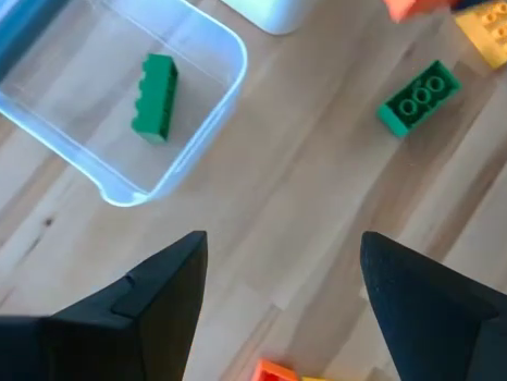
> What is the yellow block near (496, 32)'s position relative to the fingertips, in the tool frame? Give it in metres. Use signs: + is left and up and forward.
[-0.198, 0.080, 0.237]
